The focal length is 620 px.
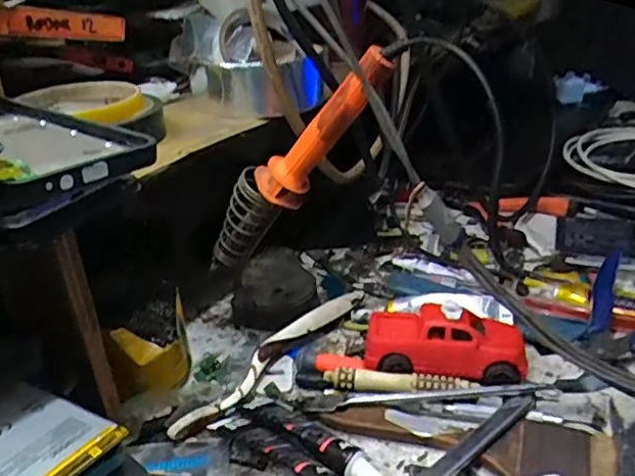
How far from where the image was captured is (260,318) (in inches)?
17.09

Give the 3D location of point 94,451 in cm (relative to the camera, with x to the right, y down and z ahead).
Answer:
(-9.0, 8.6, 24.4)

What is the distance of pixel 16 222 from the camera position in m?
0.249

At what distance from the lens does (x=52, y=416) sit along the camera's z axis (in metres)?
0.261

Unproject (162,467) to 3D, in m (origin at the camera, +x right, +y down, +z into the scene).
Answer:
(-0.085, 0.125, 0.331)

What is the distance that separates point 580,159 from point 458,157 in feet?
0.536

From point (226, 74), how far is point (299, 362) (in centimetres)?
20.7

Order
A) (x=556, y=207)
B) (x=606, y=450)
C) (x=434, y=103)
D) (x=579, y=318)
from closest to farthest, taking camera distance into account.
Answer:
(x=606, y=450), (x=579, y=318), (x=434, y=103), (x=556, y=207)

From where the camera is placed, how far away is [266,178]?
1.249 feet

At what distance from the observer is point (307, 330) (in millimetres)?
424

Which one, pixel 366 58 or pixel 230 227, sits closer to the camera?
pixel 366 58

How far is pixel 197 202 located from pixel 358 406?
295 millimetres

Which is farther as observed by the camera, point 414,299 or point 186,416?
point 414,299

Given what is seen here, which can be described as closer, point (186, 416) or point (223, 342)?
point (186, 416)

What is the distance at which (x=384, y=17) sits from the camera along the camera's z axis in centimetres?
61.7

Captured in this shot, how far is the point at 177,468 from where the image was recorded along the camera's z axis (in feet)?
1.085

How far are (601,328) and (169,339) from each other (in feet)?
0.902

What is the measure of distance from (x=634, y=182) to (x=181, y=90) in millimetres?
418

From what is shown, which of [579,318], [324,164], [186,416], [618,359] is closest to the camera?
[186,416]

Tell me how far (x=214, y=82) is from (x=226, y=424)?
0.240 meters

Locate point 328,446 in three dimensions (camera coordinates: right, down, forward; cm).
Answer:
(0.6, 10.9, 32.1)

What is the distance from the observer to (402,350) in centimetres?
37.1

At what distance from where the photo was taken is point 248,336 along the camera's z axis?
1.383 ft
